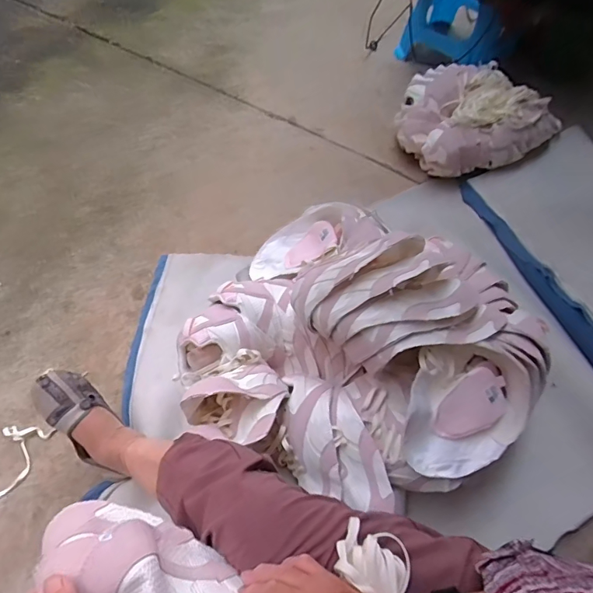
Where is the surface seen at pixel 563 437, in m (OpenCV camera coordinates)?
(0.567, 0.300, 0.948)

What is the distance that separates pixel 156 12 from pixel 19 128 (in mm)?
800

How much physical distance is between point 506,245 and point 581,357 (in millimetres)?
332

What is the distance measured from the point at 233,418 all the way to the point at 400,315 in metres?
0.30

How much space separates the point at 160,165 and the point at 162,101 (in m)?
0.27

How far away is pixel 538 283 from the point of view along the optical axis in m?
1.07

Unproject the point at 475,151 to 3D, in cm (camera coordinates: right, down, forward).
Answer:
(47.6, -38.7, 119.7)

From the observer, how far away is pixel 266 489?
44.8cm

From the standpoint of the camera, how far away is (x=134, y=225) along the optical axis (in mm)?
1075

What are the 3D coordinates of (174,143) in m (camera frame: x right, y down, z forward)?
(-0.343, -0.430, 1.244)

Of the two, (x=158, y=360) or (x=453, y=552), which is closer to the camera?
(x=453, y=552)

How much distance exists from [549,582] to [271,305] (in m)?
0.56

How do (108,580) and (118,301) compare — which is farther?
(118,301)

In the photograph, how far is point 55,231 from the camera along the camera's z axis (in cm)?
104.2

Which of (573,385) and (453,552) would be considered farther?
(573,385)

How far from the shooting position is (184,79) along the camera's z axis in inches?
56.28

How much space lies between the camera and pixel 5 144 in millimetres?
1215

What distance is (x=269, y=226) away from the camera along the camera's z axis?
1.13m

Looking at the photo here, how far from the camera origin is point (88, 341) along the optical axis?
2.973ft

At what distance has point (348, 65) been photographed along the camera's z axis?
1.51m

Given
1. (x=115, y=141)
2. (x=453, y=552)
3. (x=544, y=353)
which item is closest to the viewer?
(x=453, y=552)

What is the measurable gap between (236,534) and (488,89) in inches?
51.30

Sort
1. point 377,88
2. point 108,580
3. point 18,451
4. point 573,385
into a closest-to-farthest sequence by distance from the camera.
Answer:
point 108,580 < point 18,451 < point 573,385 < point 377,88
